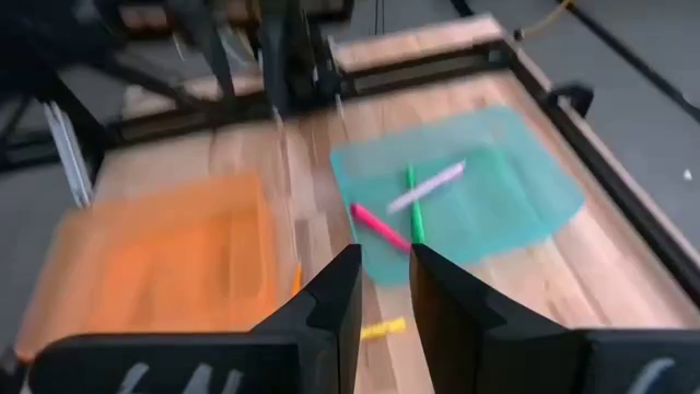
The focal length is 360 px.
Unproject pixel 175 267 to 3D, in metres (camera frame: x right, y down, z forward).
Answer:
(-0.237, 0.092, 0.460)

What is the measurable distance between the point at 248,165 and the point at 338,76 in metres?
0.226

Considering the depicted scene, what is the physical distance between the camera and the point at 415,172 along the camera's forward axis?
0.516 meters

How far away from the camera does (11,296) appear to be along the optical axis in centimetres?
132.0

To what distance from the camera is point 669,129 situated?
1608 mm

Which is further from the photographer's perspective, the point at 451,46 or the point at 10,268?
the point at 10,268

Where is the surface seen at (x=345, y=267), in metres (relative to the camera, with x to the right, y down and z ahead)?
(-0.003, 0.017, 0.086)

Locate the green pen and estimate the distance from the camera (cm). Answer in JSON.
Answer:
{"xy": [413, 205], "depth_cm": 47.1}

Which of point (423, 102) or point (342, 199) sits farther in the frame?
point (423, 102)

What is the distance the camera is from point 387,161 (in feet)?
1.741

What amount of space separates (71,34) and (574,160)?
70.8 cm

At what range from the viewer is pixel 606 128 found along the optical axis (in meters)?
1.653

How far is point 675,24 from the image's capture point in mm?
2085

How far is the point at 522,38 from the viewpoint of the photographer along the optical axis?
2171mm

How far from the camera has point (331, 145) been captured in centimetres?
57.1

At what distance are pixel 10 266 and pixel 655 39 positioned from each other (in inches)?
132.80

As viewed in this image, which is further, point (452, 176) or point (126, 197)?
point (126, 197)

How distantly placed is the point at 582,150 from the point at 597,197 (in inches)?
2.83
